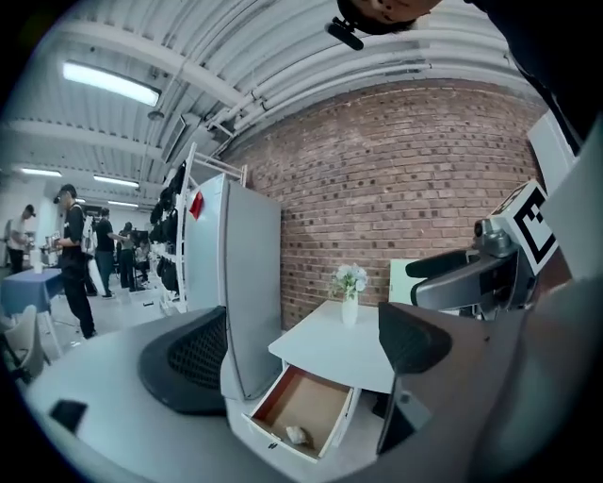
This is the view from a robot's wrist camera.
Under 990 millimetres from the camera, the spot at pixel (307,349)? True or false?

true

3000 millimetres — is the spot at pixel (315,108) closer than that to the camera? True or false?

true

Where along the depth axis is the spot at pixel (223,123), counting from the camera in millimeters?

1220 millimetres

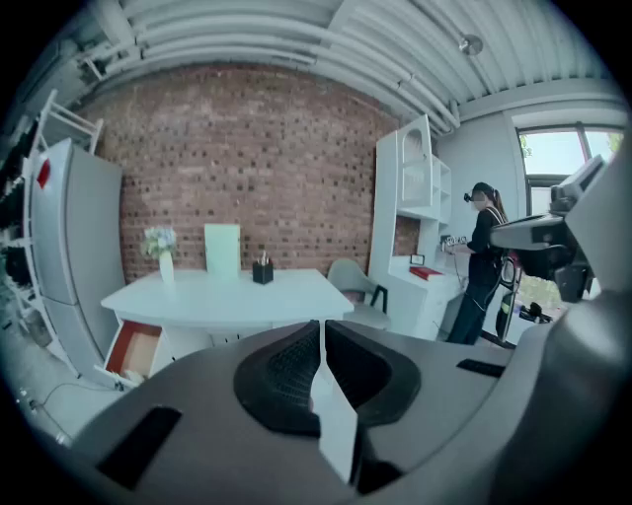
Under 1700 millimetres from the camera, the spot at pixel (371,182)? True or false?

true

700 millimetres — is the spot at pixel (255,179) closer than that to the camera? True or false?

false

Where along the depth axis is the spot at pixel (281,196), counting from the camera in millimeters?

1060 millimetres

